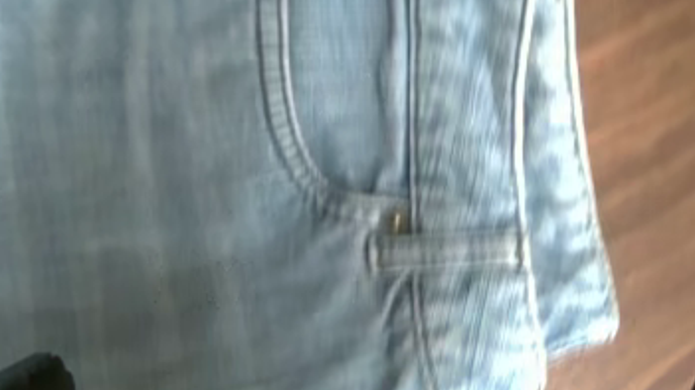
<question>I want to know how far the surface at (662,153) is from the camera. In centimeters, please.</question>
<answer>29.3</answer>
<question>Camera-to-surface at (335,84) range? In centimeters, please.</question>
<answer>25.5</answer>
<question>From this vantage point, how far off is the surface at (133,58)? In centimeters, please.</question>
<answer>23.9</answer>
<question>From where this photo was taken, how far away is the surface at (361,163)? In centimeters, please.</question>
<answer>26.5</answer>
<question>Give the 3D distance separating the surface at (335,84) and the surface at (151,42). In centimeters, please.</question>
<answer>7.1</answer>
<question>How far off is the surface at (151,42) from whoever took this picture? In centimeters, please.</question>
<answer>23.9</answer>
